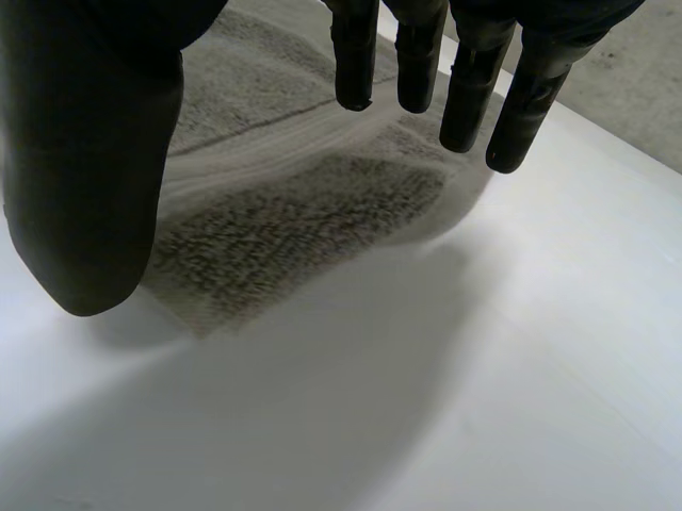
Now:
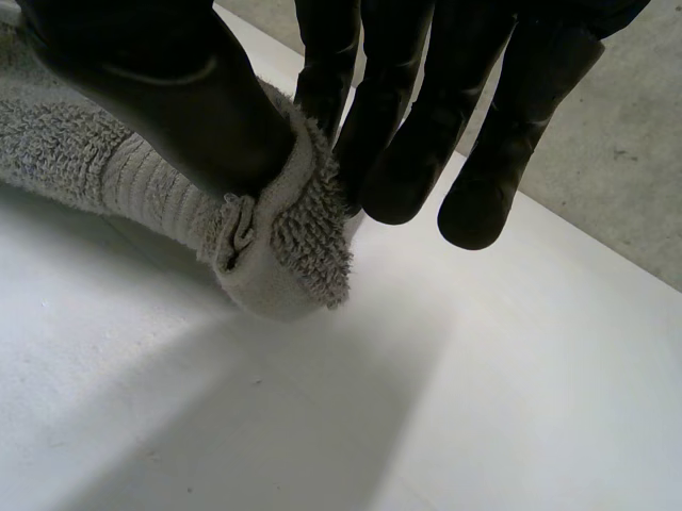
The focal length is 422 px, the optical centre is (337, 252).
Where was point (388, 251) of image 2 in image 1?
[542, 198]
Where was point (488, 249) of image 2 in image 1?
[639, 209]
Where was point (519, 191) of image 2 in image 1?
[655, 159]
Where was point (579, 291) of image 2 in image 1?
out of view
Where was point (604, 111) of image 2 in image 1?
out of view
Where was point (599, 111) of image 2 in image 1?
out of view
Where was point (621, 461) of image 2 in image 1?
out of view
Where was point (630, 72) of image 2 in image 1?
out of view
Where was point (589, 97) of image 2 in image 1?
out of view
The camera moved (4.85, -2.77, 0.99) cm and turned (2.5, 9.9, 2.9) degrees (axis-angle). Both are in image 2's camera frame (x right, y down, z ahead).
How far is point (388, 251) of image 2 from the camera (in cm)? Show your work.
In image 1: (542, 198)
Lens distortion: small
With the camera's turn undone = (542, 198) rotated by (-2.5, -9.9, -2.9) degrees = (455, 212)
Shift in x = 455 - 388 = 67 px
Pixels from centre = 455 - 337 = 118 px
Depth = (focal length × move right - pixels from centre × move ahead) / shift = (422 × 4.85 - 118 × 0.99) / 67 = (2046.7 - 116.82) / 67 = 1929.88 / 67 = 28.8 cm
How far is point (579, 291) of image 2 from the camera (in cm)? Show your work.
In image 1: out of view, so can't triangulate
Estimated depth ≈ 37.8 cm
